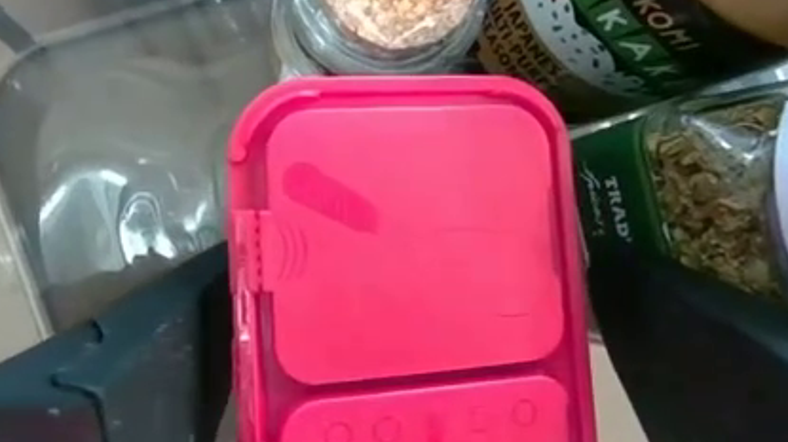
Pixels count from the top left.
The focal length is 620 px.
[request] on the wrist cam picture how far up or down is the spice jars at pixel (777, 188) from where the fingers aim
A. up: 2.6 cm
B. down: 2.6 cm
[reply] A.
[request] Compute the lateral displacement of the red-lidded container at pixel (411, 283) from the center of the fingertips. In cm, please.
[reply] left: 0.6 cm
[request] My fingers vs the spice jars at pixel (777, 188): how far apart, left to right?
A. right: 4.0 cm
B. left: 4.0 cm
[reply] A.
